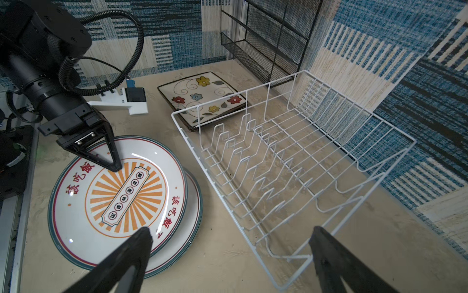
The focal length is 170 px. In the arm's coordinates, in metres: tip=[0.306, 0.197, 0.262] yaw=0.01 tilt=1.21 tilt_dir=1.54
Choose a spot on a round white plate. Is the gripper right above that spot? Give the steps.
Round white plate: pixel (126, 200)
Spot straight below the gripper: (213, 283)
Offset right in the image ≈ -0.161 m
Offset up in the image ≈ 0.105 m
Image right, in the arm's axes = (cos(yaw), sin(yaw)) = (cos(0.01), sin(0.01)) = (1.000, 0.010)
Image up, in the arm's axes = (-sin(yaw), cos(yaw)) = (-0.010, 1.000)
Move = offset right × image right + offset up × image up = -0.161 × (1.000, 0.010) + 0.105 × (-0.010, 1.000) = (-0.162, 0.103) m
Goal = tip + move = (0.306, 0.197) + (-0.162, 0.103) = (0.144, 0.300) m
Length of the move = √((-0.162)² + 0.103²) = 0.192 m
Lined up (within 0.02 m)? 0.192 ≥ 0.02, so no
